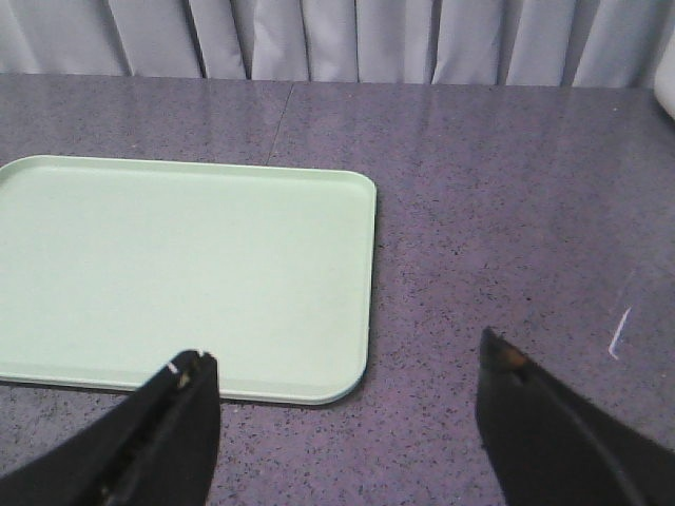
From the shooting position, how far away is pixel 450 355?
35.5 cm

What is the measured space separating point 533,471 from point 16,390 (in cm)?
35.0

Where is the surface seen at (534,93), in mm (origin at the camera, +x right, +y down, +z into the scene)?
(257, -190, 673)

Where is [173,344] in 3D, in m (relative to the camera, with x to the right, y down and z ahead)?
(-0.112, 0.072, 0.362)

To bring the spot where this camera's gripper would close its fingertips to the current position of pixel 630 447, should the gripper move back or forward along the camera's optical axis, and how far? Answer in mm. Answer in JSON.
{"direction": "back", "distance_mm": 45}

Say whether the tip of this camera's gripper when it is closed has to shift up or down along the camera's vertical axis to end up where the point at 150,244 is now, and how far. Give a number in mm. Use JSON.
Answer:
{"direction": "up", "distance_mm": 29}

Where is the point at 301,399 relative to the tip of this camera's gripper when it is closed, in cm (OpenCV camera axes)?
(-2.3, 6.6, 20.4)

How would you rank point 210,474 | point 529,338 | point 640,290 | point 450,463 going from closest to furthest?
point 210,474, point 450,463, point 529,338, point 640,290

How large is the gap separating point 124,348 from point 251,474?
13.1 cm

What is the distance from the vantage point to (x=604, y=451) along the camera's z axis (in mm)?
71

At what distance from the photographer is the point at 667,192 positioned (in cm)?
50.0

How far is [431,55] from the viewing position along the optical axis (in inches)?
26.66

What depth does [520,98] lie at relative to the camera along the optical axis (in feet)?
2.17

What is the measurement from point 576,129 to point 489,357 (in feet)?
1.87

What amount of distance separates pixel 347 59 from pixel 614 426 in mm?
672

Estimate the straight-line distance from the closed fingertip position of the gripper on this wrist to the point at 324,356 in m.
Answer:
0.24

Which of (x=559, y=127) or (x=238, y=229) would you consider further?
(x=559, y=127)

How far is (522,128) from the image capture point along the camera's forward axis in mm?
601

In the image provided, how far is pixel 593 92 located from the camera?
26.55 inches

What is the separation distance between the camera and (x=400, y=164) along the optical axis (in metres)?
0.54

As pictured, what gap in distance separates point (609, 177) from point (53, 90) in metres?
0.68

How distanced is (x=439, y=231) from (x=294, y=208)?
0.13 metres

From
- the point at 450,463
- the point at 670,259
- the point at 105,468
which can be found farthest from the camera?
the point at 670,259

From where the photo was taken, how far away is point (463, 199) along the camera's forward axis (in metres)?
0.49

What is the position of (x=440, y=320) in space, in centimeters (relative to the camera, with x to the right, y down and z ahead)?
(7.7, 5.9, 37.9)

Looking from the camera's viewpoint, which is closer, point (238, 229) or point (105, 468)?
point (105, 468)

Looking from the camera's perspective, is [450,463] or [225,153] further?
[225,153]
